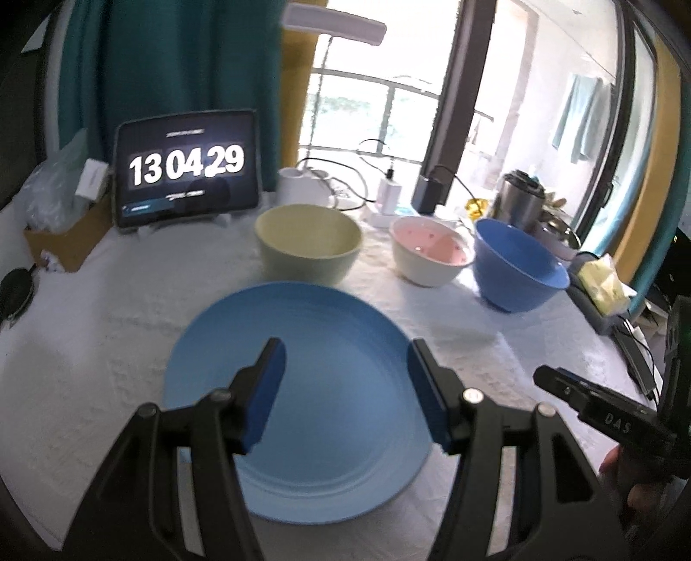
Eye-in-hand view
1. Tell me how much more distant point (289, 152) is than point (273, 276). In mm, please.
153 mm
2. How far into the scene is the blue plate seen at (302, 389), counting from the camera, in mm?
195 mm
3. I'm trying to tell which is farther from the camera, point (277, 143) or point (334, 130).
Point (334, 130)
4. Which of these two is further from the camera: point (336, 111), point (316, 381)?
Point (336, 111)
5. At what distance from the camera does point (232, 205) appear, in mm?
377 mm
